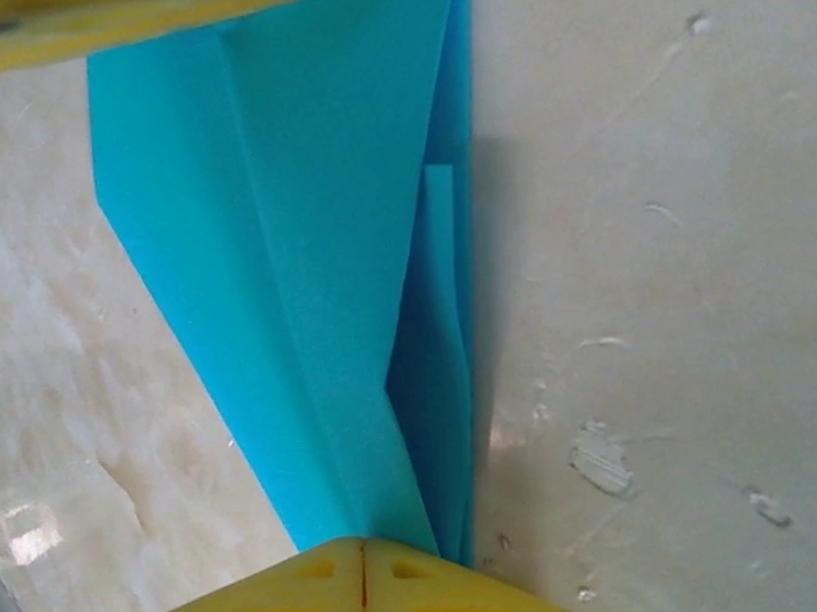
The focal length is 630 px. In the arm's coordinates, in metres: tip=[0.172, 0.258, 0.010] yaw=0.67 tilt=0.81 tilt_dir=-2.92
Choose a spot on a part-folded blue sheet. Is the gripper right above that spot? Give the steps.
Part-folded blue sheet: pixel (311, 235)
Where the gripper would land: (378, 563)
Offset right in the image ≈ -0.010 m
Offset up in the image ≈ 0.050 m
Image right, in the arm's axes = (cos(yaw), sin(yaw)) = (cos(0.67), sin(0.67)) = (0.784, 0.621)
Image up, in the arm's axes = (-sin(yaw), cos(yaw)) = (-0.621, 0.784)
Move = offset right · image right + offset up · image up = -0.010 · (0.784, 0.621) + 0.050 · (-0.621, 0.784) = (-0.039, 0.033) m
New position = tip + move = (0.172, 0.258) + (-0.039, 0.033) = (0.133, 0.291) m
Distance to move = √((-0.039)² + 0.033²) = 0.051 m
Lined up (within 0.02 m)? 0.051 ≥ 0.02, so no
